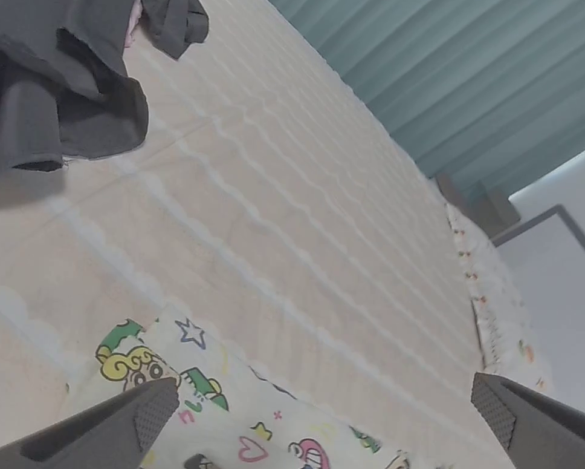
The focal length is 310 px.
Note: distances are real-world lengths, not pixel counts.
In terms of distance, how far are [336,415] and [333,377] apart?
39mm

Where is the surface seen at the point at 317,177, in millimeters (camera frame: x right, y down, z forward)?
(41, -95, 517)

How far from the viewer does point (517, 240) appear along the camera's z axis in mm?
1276

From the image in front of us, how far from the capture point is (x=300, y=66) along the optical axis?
0.811 meters

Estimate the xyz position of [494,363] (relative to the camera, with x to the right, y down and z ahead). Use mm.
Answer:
(460, 303, 607)

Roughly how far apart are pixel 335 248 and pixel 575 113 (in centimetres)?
167.5

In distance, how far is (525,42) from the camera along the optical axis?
3.464ft

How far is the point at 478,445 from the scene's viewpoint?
0.433 meters

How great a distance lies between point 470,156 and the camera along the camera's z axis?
1495mm

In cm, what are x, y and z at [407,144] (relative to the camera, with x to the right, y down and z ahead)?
(59.8, -47.3, 154.6)

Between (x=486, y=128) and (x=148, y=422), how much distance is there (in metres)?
1.758

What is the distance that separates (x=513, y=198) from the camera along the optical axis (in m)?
1.497

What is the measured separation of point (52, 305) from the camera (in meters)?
0.171

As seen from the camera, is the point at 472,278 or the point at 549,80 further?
the point at 549,80

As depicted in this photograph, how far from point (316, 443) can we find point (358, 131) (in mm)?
815

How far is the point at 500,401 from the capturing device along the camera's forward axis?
70 millimetres

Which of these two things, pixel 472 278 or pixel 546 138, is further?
pixel 546 138

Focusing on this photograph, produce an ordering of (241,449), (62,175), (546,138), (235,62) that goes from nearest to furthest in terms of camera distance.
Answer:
(241,449) → (62,175) → (235,62) → (546,138)

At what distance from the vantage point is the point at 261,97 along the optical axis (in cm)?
52.4

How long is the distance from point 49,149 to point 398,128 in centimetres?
157.8

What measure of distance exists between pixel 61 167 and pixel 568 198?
1.806m

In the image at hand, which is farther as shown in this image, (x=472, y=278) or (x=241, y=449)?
(x=472, y=278)

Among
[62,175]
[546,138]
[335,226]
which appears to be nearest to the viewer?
[62,175]
